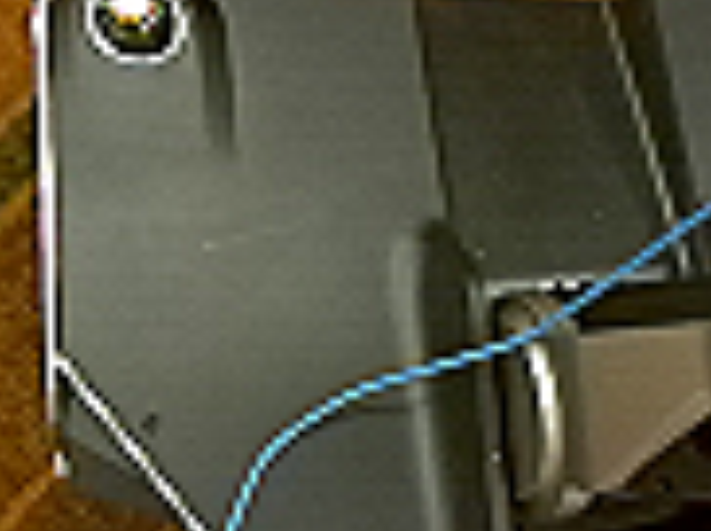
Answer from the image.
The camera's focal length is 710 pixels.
Say the depth of the spot at pixel (269, 11). Tell me briefly.
Close to 45.9 centimeters.
Say whether the spot at pixel (74, 355) sits closer to the lens than the spot at pixel (566, 394) does.
nope
Quick one: depth of the spot at pixel (527, 42)? Tell me briefly.
The depth is 53.2 centimeters.
I need the depth offset of the spot at pixel (191, 527) relative to the spot at pixel (636, 370), please. Tell me briefly.
The gap is 7.7 centimeters.
How far is it from the spot at pixel (527, 42) over to the spot at pixel (74, 355)? Tell me briefly.
I'd say 37.7 centimeters.
Please tell me the depth of the spot at pixel (597, 66) as seen from the camera. Tell me briefly.
It's about 53.9 centimeters away.
